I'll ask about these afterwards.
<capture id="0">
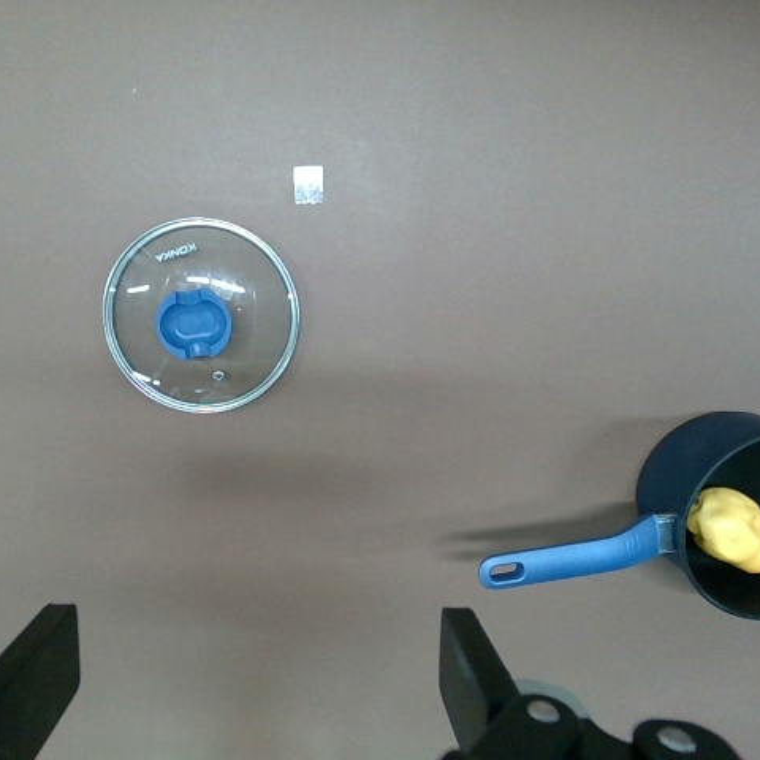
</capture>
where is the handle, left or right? Right
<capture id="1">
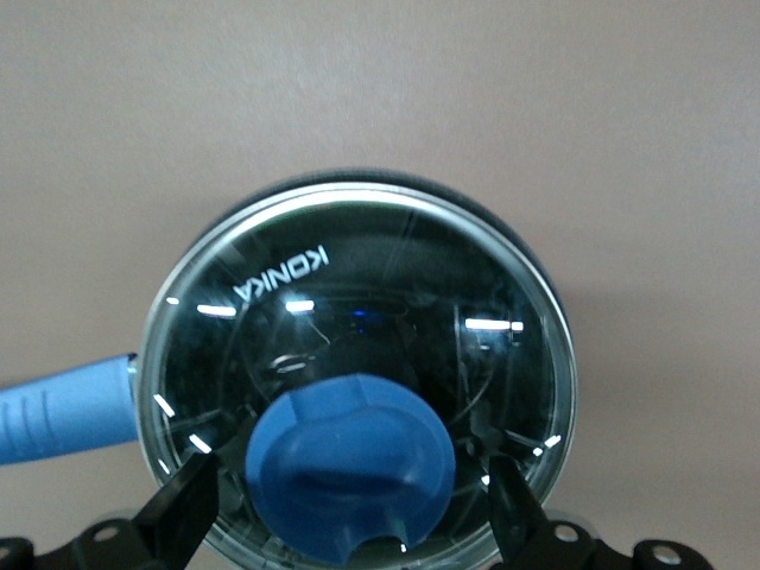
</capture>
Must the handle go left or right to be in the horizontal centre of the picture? Right
